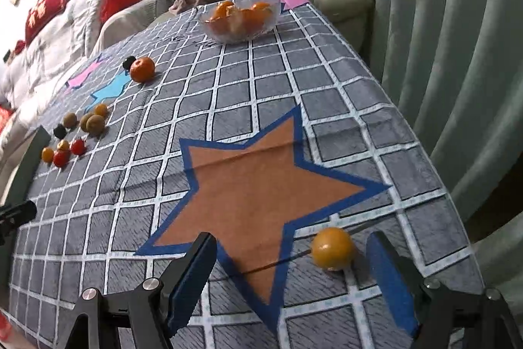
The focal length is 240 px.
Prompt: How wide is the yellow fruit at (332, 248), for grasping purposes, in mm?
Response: Somewhere near 22 mm.

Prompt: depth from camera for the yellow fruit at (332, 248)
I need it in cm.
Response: Somewhere near 10.5 cm.

